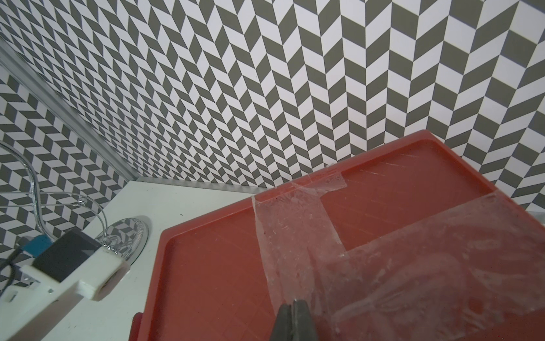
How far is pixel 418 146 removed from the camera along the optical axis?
0.177 m

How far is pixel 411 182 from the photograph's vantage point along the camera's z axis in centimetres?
15.4

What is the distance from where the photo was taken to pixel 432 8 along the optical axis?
0.222 meters

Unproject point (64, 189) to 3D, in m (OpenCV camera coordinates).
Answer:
(-0.593, 0.051, 0.605)

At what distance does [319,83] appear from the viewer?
1.016ft

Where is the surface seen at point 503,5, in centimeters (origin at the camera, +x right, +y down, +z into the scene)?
(20.3, -13.5, 20.4)

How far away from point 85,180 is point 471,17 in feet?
2.900

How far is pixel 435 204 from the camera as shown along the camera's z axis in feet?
0.463

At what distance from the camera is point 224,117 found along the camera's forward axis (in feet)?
1.364

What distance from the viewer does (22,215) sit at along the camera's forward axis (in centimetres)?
53.3

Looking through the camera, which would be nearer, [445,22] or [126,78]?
[445,22]

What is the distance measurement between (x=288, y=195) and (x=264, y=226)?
0.030 m

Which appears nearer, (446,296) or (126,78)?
(446,296)

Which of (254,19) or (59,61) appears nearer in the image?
(254,19)

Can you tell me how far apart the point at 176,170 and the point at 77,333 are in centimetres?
37.7

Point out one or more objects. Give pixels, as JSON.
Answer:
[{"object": "chrome wire stand", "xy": [126, 230]}]

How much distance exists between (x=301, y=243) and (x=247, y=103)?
0.926ft

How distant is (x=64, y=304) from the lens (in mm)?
142
